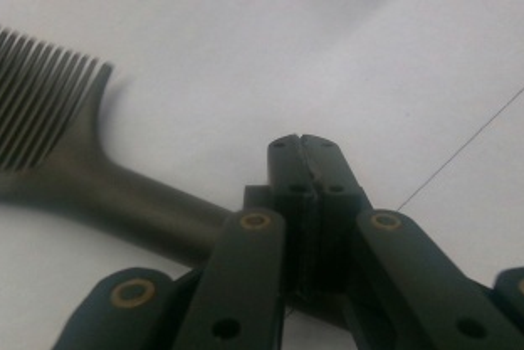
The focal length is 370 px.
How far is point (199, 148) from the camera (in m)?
0.115
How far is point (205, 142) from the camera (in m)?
0.115
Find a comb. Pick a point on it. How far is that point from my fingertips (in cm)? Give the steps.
Where the fingertips would meet: at (291, 186), depth ≈ 10.8 cm
Comb: at (12, 90), depth ≈ 10.8 cm
Ahead = object depth - fingertip depth = 10.8 - 10.8 = 0.0 cm
Right of the fingertips ≈ -8.3 cm
Down from the fingertips ≈ -2.9 cm
Straight-line distance = sqrt(ahead^2 + right^2 + down^2) = sqrt(0.0^2 + (-8.3)^2 + (-2.9)^2) = 8.8 cm
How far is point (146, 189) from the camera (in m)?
0.097
